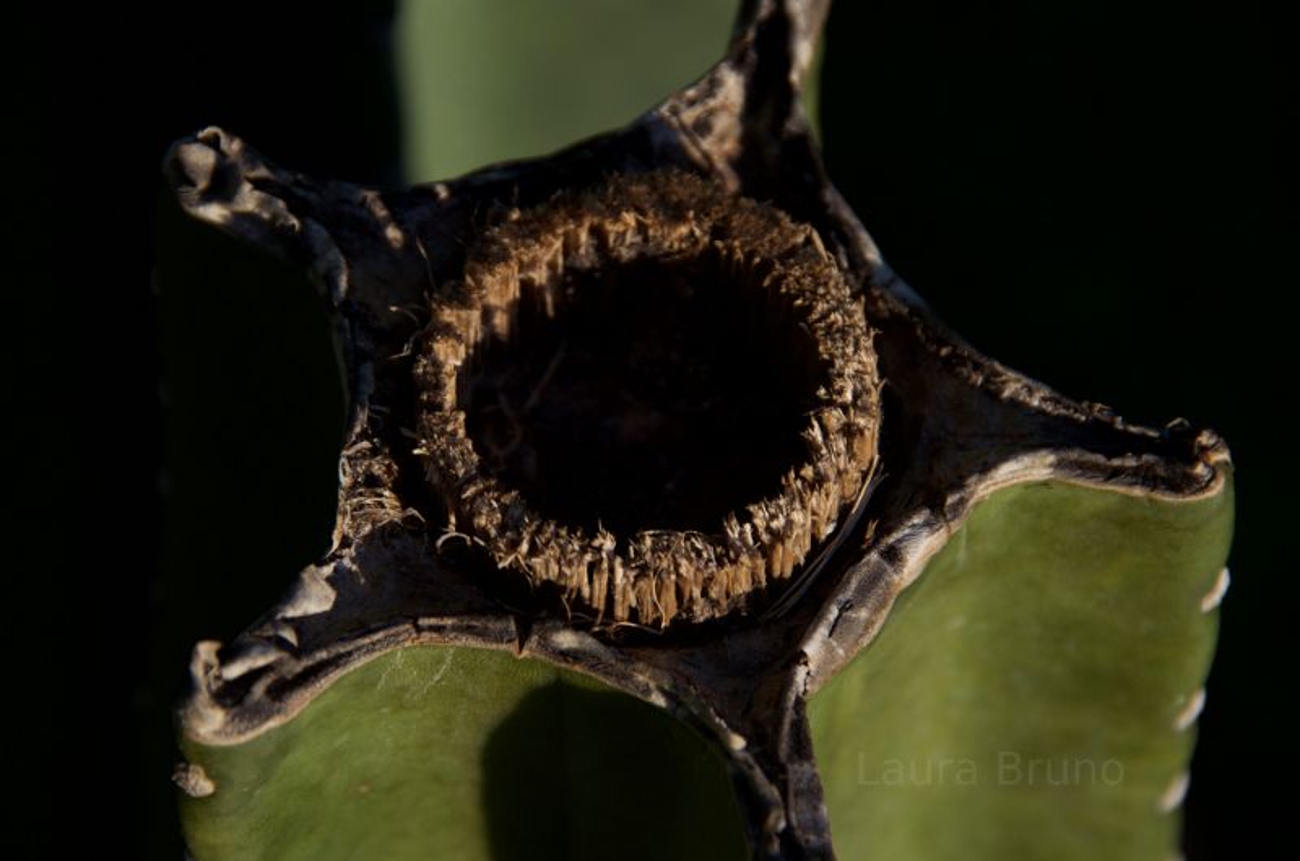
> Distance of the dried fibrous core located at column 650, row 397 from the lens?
It's roughly 26.9 centimeters from the lens.
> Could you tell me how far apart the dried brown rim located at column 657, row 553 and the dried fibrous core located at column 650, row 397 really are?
Looks like 3.7 centimeters.
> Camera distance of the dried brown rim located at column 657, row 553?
The camera is 23.5 centimeters from the dried brown rim located at column 657, row 553.
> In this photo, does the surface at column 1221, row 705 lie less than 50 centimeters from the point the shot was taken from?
Yes
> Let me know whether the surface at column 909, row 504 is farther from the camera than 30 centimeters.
No
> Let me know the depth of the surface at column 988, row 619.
It's 26.4 centimeters away.
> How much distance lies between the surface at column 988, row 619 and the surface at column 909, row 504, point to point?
My estimate is 2.3 centimeters.
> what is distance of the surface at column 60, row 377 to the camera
The surface at column 60, row 377 sits about 30.2 centimeters away.
